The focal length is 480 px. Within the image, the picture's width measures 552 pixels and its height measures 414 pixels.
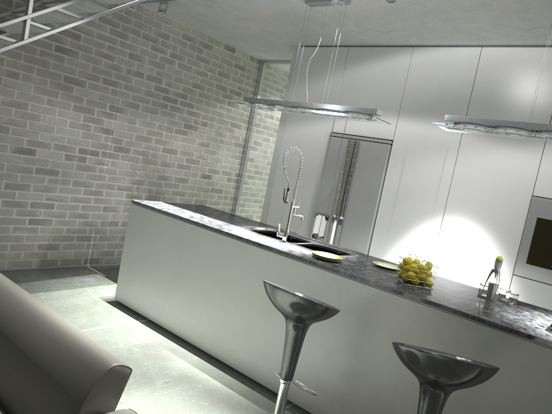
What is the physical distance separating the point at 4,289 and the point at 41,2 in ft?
10.6

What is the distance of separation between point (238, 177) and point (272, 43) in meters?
2.03

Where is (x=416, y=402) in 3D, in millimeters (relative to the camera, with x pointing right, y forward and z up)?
(791, 2682, -1099)

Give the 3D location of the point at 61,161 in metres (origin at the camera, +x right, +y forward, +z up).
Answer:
(-2.23, 4.98, 0.47)

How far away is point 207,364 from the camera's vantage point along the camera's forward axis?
3569 mm

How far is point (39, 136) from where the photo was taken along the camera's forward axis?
4747 millimetres

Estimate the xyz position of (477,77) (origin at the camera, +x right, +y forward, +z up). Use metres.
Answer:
(1.86, 4.42, 1.19)

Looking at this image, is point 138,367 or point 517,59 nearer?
point 138,367

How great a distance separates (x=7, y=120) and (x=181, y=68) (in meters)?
2.15

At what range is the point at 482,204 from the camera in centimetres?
433

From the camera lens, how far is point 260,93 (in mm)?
6899

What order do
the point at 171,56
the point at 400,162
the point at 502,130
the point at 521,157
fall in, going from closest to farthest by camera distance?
1. the point at 502,130
2. the point at 521,157
3. the point at 400,162
4. the point at 171,56

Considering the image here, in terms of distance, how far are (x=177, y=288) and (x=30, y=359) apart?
203cm

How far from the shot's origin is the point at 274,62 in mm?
6773

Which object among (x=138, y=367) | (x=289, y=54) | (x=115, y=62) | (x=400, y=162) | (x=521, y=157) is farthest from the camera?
(x=289, y=54)

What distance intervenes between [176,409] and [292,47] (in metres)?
4.44

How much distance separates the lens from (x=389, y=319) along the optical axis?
2808 mm

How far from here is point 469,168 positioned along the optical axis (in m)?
4.41

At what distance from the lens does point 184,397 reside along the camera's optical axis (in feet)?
9.94

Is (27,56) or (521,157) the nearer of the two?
(521,157)

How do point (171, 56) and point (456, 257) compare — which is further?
point (171, 56)

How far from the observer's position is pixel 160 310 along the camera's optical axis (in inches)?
161

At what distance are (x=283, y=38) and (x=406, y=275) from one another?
11.7 feet
